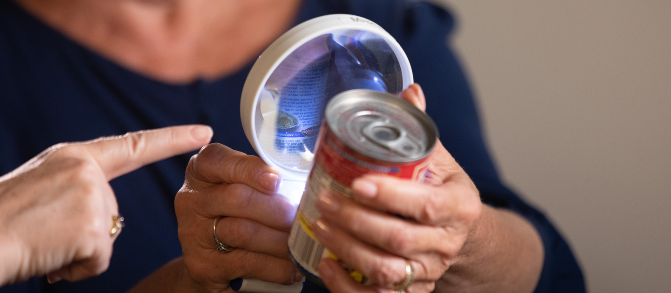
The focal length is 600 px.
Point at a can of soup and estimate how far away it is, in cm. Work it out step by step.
Position in the image: (358, 155)
Edges: (291, 257), (401, 100)
Size in the image = √((401 − 291)² + (257 − 100)²) = 192 px
Actual size ≈ 10.8 cm
Distance from the camera = focal length × actual size / size in the image = 600 × 10.8 / 192 = 33.8 cm
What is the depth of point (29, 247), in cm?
40.7
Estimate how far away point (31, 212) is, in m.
0.410
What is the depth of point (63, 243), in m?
0.412
